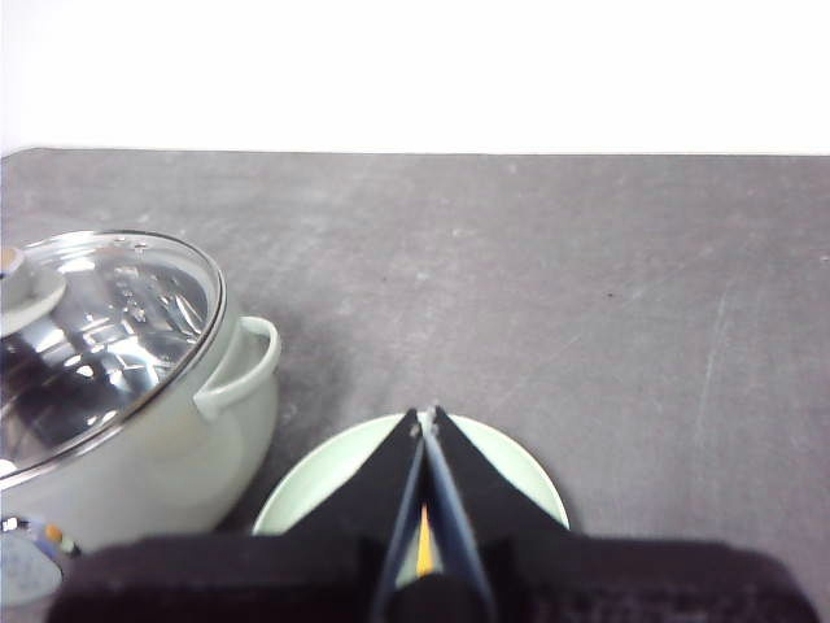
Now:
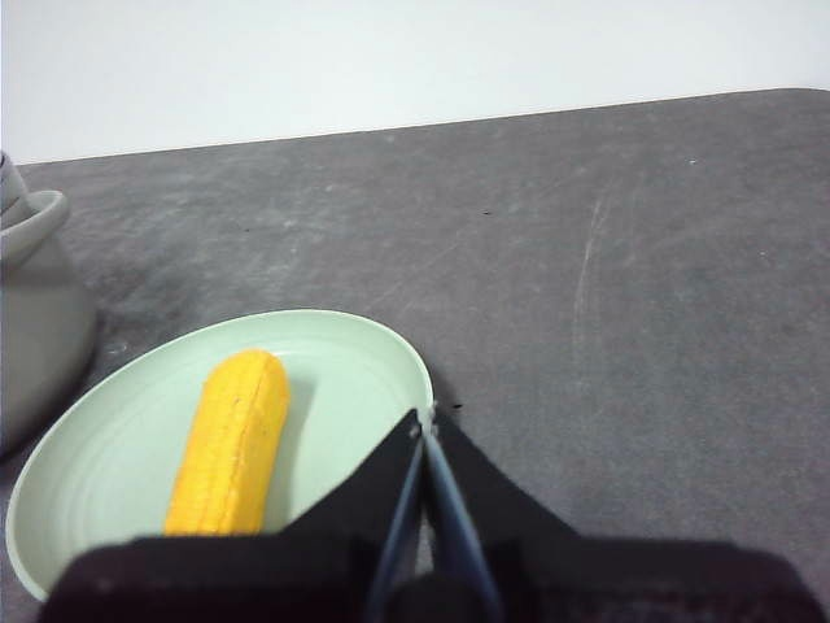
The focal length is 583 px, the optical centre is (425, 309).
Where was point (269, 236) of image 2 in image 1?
[404, 291]
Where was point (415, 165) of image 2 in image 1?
[539, 213]
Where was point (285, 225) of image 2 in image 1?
[419, 278]
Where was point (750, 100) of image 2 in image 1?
out of view
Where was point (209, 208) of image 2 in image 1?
[346, 243]
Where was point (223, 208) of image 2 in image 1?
[359, 244]
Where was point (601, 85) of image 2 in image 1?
[735, 132]
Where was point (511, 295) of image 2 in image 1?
[634, 411]
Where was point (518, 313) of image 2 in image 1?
[640, 436]
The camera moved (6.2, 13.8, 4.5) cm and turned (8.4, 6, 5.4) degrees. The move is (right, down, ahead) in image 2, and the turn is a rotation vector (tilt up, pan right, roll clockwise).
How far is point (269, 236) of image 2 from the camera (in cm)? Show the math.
In image 1: (404, 291)
Lens distortion: small
With the camera's turn undone = (404, 291) rotated by (-8.4, -6, -5.4) degrees = (344, 382)
Parallax in y = 382 - 236 = 146 px
Pixels from centre = 382 - 309 = 73 px
Depth = (focal length · move down - pixels from centre · move ahead) / parallax = (583 · 13.8 - 73 · 4.5) / 146 = (8045.4 - 328.5) / 146 = 7716.9 / 146 = 52.9 cm
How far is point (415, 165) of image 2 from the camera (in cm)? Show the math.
In image 1: (539, 213)
Lens distortion: small
With the camera's turn undone = (539, 213) rotated by (-8.4, -6, -5.4) degrees = (470, 293)
Parallax in y = 293 - 165 = 128 px
Pixels from centre = 293 - 309 = -16 px
Depth = (focal length · move down - pixels from centre · move ahead) / parallax = (583 · 13.8 - (-16) · 4.5) / 128 = (8045.4 - (-72)) / 128 = 8117.4 / 128 = 63.4 cm
